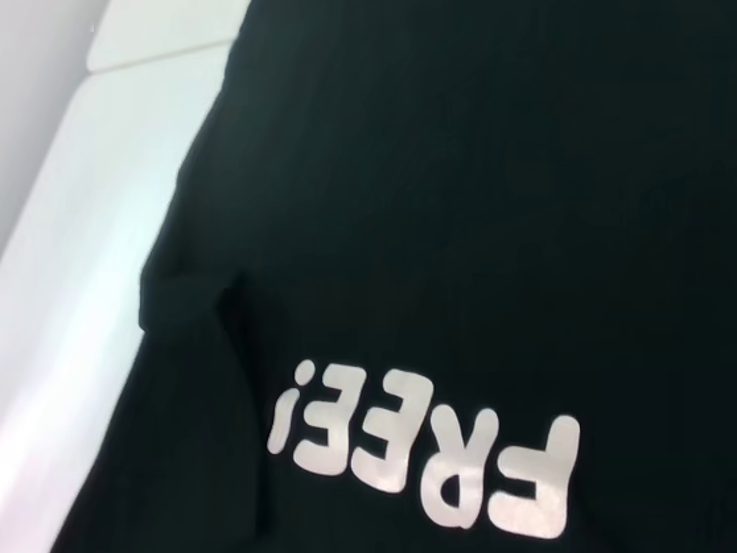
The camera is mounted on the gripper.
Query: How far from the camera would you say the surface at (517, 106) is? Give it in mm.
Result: 384 mm or so.
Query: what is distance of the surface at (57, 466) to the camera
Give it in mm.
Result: The surface at (57, 466) sits about 543 mm away.
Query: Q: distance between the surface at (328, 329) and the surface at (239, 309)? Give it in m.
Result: ~0.078 m
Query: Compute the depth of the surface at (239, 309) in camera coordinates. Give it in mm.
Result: The camera is 471 mm from the surface at (239, 309).
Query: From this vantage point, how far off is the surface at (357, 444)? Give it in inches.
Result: The camera is 14.7 in from the surface at (357, 444).
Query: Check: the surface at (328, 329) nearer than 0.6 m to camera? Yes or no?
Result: yes
